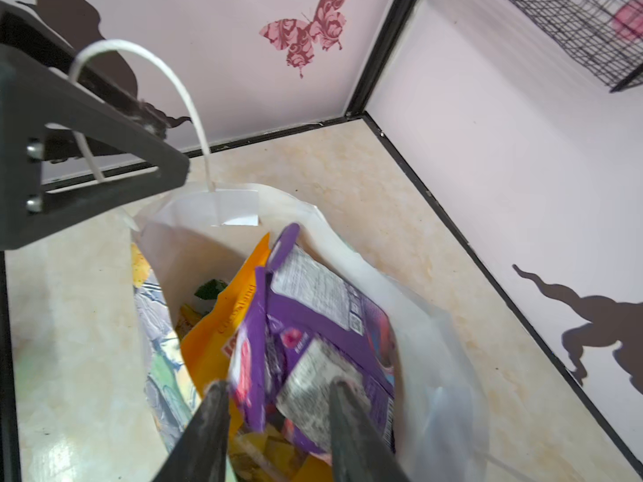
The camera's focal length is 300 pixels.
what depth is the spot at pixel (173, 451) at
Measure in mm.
64 mm
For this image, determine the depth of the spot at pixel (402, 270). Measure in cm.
54.7 cm
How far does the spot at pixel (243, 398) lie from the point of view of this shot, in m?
0.162 m
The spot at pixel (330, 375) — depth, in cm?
19.0 cm
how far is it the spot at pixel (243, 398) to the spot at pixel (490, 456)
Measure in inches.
16.9 in
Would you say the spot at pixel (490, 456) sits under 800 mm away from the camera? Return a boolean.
true
